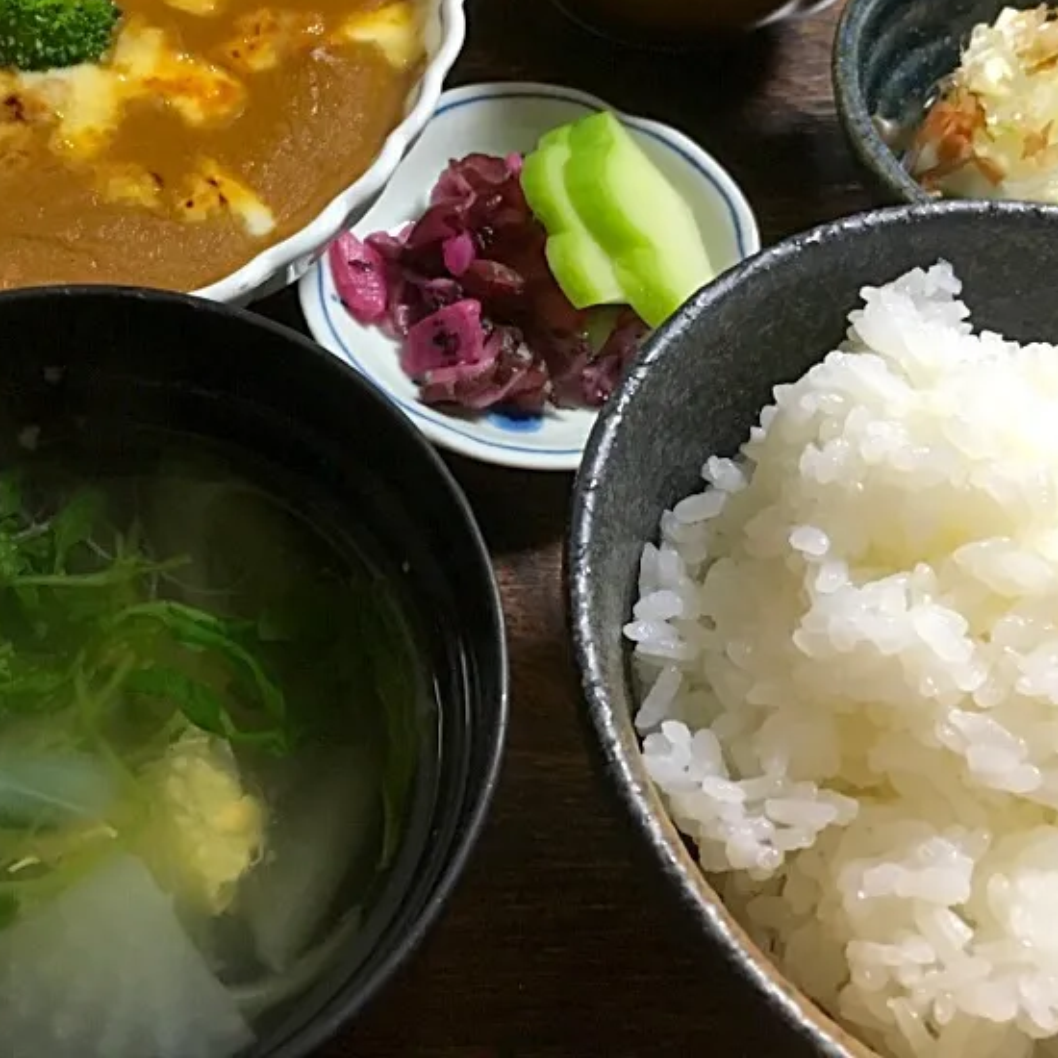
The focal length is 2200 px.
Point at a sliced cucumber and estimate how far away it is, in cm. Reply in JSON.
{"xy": [635, 218], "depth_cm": 44.9}
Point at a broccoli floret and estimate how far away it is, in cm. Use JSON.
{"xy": [35, 18], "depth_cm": 45.7}
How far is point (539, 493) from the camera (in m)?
0.44
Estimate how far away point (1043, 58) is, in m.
0.48
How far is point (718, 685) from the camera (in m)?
0.37
